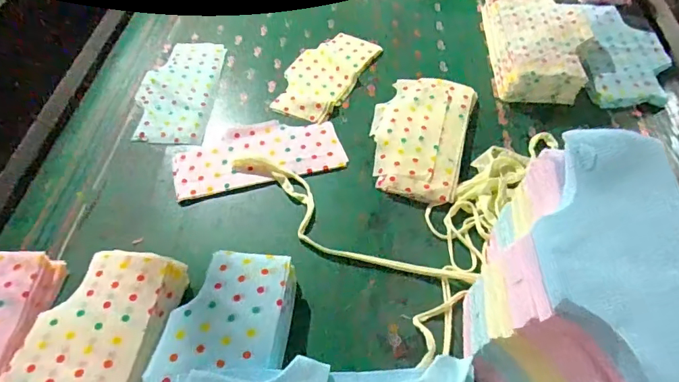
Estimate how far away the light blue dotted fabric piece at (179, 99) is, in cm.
95.0
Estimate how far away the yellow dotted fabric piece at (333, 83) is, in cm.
97.2
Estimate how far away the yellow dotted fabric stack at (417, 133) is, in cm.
84.6
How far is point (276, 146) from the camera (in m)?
0.831
